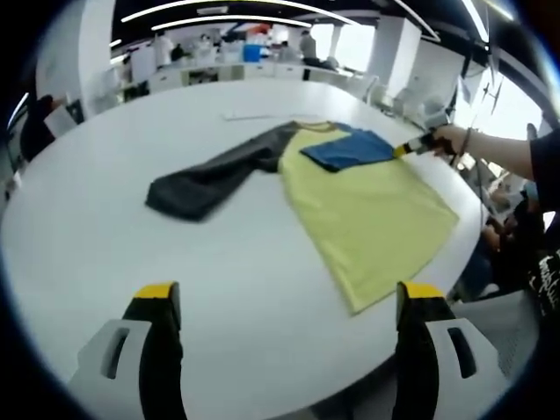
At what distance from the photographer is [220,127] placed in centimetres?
40.8

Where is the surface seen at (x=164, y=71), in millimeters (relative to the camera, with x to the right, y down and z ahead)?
(-1344, -1564, 1380)

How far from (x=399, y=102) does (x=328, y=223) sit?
360.6 centimetres

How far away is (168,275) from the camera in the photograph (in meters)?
0.175

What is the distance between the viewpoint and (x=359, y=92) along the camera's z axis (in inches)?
80.72

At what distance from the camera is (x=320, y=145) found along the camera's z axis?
0.382 metres

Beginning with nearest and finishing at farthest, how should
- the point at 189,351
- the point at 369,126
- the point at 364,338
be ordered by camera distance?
the point at 189,351, the point at 364,338, the point at 369,126

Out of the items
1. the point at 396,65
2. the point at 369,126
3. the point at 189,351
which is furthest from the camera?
the point at 396,65

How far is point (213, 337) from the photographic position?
5.53 inches

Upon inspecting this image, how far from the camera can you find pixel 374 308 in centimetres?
17.1

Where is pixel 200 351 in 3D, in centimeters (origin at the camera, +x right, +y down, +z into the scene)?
(-7.8, 13.6, 12.8)

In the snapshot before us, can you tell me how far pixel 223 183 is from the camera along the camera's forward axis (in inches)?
10.73

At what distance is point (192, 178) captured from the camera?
0.868ft

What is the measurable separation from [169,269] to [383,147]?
534mm

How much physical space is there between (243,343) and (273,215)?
0.534ft

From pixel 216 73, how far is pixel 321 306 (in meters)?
4.842

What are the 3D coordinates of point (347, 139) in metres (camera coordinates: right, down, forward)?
(0.170, -0.178, 0.426)

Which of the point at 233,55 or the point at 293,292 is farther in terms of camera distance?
the point at 233,55

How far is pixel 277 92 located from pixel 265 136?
0.443 meters

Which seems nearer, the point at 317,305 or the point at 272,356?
the point at 272,356

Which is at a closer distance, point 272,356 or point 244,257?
point 272,356

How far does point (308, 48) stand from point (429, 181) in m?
4.953

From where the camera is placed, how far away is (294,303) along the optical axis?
0.572 ft
